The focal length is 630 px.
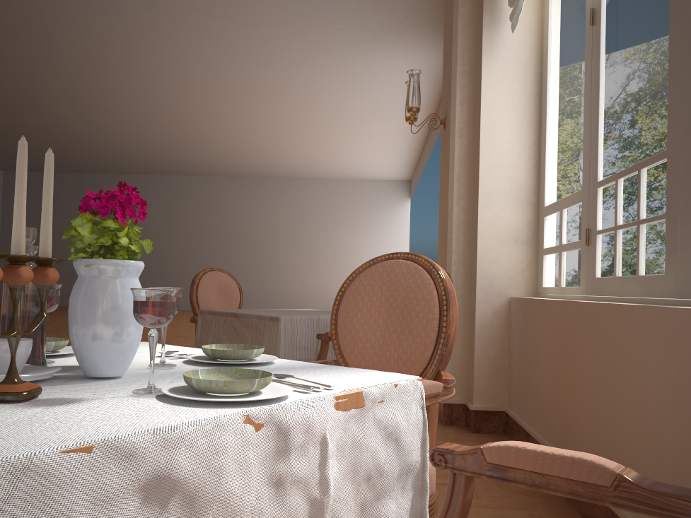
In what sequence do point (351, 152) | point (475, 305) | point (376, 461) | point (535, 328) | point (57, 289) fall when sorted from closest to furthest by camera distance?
point (376, 461), point (57, 289), point (535, 328), point (475, 305), point (351, 152)

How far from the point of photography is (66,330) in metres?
9.96

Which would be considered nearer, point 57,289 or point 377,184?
point 57,289

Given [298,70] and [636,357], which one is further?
[298,70]

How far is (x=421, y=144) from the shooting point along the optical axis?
13.8 meters

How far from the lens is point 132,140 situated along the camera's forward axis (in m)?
14.3

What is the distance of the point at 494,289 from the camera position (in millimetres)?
3664

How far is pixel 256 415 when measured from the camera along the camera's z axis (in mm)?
743

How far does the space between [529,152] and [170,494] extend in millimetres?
3415

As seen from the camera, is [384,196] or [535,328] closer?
[535,328]

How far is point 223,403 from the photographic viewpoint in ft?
2.53

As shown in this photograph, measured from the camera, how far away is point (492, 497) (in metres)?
2.51

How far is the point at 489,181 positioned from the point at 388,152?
11.1 meters

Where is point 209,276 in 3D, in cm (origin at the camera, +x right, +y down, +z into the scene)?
(-90, 12, 414)

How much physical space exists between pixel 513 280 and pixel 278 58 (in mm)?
6240

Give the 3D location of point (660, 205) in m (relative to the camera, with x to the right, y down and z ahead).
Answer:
(1.07, -0.18, 2.13)

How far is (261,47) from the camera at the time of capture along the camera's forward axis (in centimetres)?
844

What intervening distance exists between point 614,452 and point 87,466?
190 centimetres

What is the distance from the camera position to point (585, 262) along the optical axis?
9.28 ft

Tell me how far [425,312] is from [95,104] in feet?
36.9

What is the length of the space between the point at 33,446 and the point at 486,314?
130 inches

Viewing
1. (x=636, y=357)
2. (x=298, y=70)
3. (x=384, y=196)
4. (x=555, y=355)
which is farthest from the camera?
(x=384, y=196)

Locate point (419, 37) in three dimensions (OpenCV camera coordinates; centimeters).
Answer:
(92, -279, 794)
